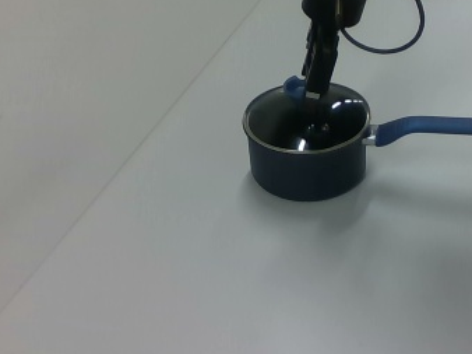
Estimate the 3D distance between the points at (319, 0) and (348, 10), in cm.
3.6
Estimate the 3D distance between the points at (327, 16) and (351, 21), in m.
0.03
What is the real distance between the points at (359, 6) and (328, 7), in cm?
3.8
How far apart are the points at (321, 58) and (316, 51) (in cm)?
1.0
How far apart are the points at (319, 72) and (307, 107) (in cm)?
6.6
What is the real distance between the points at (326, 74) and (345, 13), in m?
0.07
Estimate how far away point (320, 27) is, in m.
1.00
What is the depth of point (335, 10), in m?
0.98
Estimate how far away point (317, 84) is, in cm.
101.1
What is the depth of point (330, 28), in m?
0.99
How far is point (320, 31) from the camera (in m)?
1.00
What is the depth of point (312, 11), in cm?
99.3
